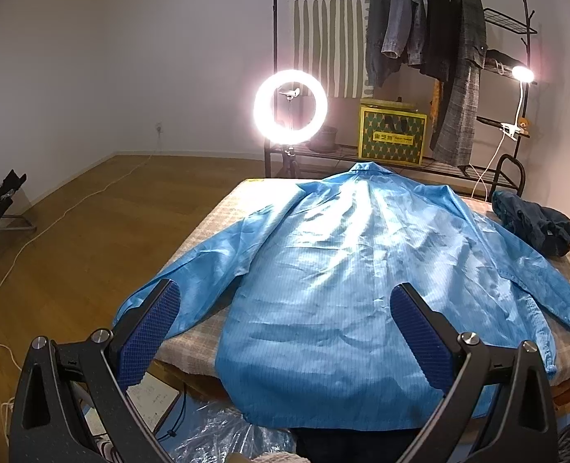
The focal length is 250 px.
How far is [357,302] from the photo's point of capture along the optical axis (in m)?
0.404

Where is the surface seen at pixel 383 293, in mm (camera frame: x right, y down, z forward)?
(169, 109, 406)

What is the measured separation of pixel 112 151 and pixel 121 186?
90.5 cm

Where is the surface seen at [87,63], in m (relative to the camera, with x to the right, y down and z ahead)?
(-1.883, -1.545, 1.441)

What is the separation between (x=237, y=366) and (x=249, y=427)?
312 millimetres

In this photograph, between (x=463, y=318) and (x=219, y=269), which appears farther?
(x=219, y=269)

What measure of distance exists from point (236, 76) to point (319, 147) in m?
0.855

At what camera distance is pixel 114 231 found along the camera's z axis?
1184 mm

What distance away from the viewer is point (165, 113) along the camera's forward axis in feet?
6.176

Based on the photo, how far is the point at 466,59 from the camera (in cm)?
65.4

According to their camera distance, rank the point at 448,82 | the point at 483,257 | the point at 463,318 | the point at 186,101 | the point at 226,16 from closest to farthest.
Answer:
the point at 463,318
the point at 483,257
the point at 448,82
the point at 226,16
the point at 186,101

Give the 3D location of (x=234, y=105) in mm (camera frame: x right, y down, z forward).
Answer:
(-370, -917, 1677)

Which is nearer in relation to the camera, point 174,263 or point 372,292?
point 372,292

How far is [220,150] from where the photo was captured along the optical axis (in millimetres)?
1946

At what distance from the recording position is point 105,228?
3.951 feet

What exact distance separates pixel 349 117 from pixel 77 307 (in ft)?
5.276

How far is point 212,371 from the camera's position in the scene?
0.339m

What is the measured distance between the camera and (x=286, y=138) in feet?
2.778

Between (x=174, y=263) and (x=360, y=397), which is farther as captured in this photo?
(x=174, y=263)

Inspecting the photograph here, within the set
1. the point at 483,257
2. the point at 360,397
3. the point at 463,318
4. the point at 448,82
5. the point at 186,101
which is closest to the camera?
the point at 360,397

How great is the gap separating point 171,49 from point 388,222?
2090 millimetres

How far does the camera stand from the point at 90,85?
5.192 ft

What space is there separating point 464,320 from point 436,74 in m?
0.951
